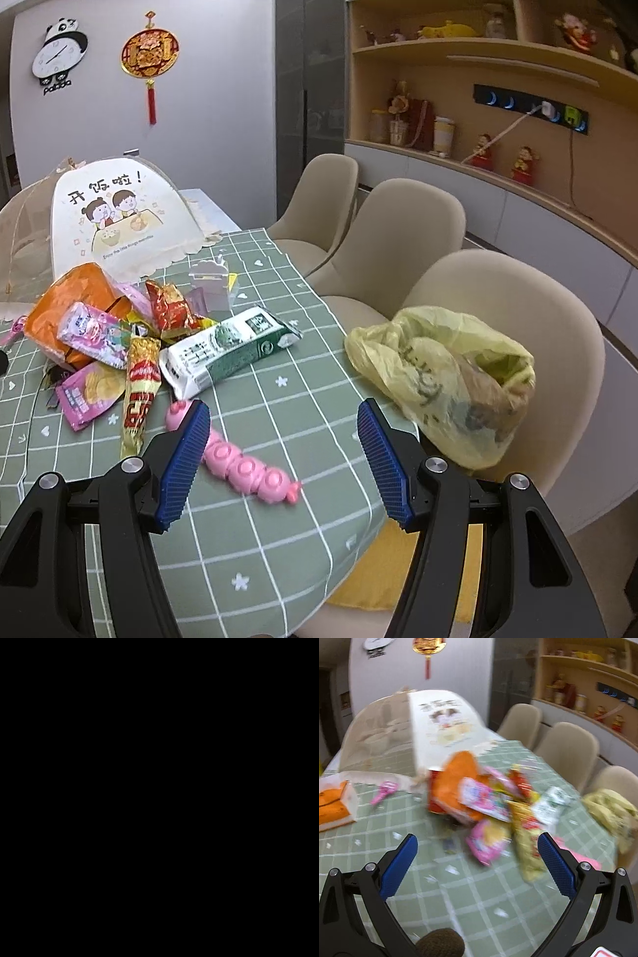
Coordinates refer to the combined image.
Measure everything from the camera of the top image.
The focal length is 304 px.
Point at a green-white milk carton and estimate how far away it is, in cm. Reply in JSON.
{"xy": [228, 348], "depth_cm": 34.4}
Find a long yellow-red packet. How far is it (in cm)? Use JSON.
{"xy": [140, 388], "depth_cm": 27.1}
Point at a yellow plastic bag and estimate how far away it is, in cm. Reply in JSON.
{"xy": [444, 378], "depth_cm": 27.2}
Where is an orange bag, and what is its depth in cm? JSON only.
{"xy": [74, 295], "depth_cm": 33.0}
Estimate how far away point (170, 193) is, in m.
0.590
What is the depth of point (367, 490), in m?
0.235
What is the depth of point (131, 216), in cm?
52.6
